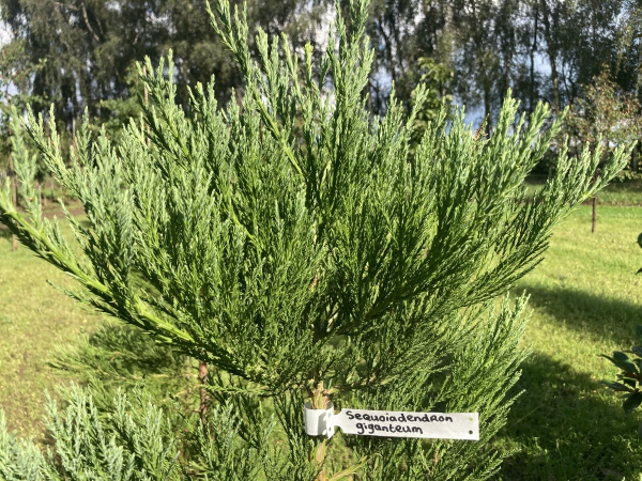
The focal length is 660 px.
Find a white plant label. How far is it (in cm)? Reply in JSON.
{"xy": [391, 422], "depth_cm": 49.7}
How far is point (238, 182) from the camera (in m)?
0.48
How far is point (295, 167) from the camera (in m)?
0.49
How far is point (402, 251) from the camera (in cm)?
47.4
